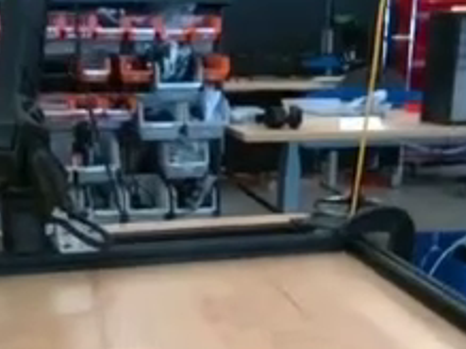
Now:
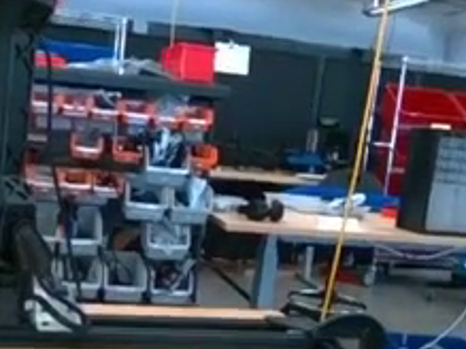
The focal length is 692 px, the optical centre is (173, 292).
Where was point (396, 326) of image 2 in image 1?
[427, 225]
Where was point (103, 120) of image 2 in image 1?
[108, 39]
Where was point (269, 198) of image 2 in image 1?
[286, 105]
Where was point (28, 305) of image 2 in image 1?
[49, 229]
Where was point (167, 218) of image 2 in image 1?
[183, 135]
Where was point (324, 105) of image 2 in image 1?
[336, 1]
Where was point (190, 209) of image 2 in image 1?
[206, 123]
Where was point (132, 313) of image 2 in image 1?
[156, 228]
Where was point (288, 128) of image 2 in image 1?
[300, 30]
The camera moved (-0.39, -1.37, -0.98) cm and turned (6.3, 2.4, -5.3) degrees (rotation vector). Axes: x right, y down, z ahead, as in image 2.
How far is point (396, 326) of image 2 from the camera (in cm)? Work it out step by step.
In image 1: (427, 225)
Lens distortion: small
With the camera's turn undone = (427, 225) rotated by (-6.3, -2.4, 5.3) degrees = (395, 324)
Parallax in y = 324 - 326 = -2 px, too small to triangulate
Estimated depth ≈ 358.9 cm
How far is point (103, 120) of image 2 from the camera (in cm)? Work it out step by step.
In image 1: (108, 39)
Lens distortion: small
With the camera's turn undone = (108, 39) rotated by (-6.3, -2.4, 5.3) degrees = (101, 115)
Parallax in y = 115 - 120 = -5 px, too small to triangulate
Estimated depth ≈ 224.9 cm
